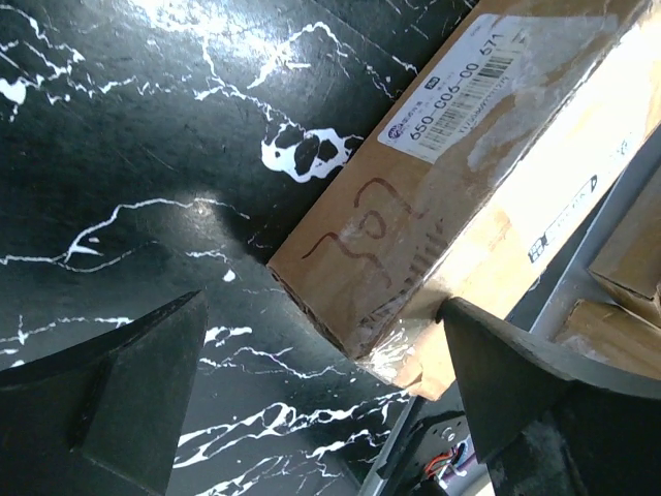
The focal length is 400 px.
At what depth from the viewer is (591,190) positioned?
0.168 metres

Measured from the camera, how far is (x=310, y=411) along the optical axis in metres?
0.259

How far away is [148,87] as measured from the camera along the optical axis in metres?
0.128

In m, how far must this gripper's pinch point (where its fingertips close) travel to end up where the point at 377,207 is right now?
0.042

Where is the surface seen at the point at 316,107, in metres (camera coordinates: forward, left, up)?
(0.165, 0.006, 0.059)

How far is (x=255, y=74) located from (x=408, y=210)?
0.074 m

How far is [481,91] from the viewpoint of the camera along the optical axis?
15.4 centimetres

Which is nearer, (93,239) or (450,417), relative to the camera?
(93,239)

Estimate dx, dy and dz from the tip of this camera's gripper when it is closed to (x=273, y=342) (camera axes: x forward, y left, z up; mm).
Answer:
(62, 29, -28)

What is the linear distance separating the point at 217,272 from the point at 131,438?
8.8 centimetres

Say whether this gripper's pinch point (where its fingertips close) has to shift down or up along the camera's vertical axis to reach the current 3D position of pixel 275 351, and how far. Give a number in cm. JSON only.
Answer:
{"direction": "down", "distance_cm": 3.4}

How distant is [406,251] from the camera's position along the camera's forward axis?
0.138 m

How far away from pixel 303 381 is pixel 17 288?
0.154 meters

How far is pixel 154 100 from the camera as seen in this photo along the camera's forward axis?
0.131 m

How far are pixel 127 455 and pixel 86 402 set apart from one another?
0.024 metres

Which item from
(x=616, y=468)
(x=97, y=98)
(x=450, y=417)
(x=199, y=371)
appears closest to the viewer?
(x=616, y=468)

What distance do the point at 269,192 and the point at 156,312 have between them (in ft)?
0.236

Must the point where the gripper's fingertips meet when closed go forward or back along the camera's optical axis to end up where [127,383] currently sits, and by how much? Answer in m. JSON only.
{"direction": "back", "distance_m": 0.060}

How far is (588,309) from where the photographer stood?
43.9cm

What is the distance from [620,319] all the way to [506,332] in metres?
0.427

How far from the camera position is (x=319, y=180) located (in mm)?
182

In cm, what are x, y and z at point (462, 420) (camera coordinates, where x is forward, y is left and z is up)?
(40.3, -13.1, -16.9)

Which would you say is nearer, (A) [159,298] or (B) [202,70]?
(B) [202,70]

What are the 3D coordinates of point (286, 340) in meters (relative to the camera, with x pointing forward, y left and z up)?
(0.217, 0.024, -0.048)

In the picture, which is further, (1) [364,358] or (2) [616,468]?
(1) [364,358]

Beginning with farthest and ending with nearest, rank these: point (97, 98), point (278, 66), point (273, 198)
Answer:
point (273, 198) → point (278, 66) → point (97, 98)

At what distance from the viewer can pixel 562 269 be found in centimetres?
37.9
